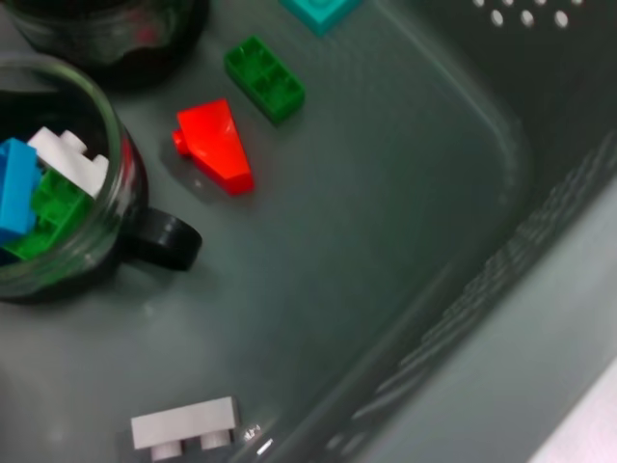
<question>For this image, determine the depth of the point at (147, 418).</question>
<answer>Approx. 18.6cm.</answer>
<question>How much farther from the camera is the point at (63, 121) than the point at (164, 238)?</question>
<answer>Approx. 3.5cm.</answer>
<question>Compute the depth of the point at (53, 119) in camera coordinates.</question>
<answer>Approx. 21.3cm.</answer>
<question>Give me the direct distance from the point at (164, 238) to the point at (53, 119).</question>
<answer>Approx. 7.2cm.</answer>
